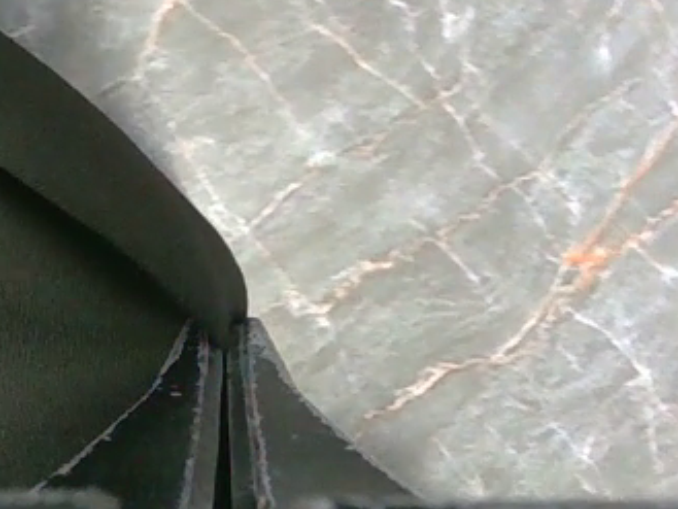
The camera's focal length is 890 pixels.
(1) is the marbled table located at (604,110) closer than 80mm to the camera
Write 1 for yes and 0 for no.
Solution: 0
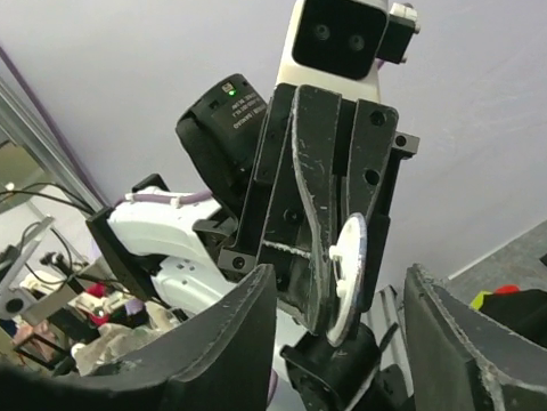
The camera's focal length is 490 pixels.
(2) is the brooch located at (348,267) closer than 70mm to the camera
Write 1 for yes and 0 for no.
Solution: 0
